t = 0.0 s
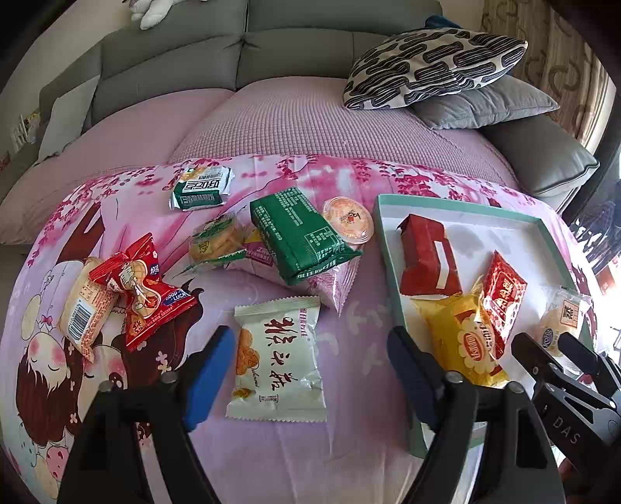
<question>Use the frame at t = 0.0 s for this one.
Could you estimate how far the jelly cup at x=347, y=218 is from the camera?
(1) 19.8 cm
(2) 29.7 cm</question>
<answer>(1)</answer>
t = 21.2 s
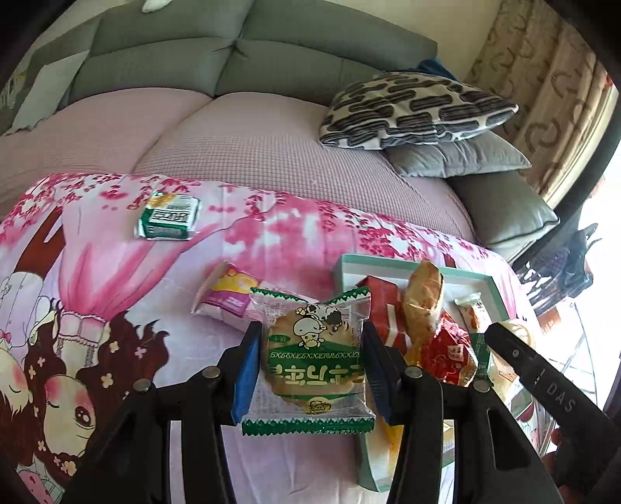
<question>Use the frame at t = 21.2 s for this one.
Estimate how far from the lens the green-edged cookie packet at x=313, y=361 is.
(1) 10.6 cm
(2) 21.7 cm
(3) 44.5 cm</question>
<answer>(1)</answer>
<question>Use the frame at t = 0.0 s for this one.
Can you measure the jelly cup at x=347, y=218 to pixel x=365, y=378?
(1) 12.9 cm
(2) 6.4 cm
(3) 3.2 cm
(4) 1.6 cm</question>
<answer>(1)</answer>
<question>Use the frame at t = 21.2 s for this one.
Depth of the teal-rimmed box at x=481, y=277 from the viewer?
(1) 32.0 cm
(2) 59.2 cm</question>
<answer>(1)</answer>
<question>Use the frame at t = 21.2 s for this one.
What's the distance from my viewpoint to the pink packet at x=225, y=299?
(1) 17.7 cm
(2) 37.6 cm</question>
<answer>(1)</answer>
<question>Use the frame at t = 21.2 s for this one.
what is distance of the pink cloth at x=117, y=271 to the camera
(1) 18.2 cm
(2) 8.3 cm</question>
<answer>(1)</answer>
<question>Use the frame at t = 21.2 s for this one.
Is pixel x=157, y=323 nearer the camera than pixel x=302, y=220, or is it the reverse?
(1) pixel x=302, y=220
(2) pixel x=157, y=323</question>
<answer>(2)</answer>
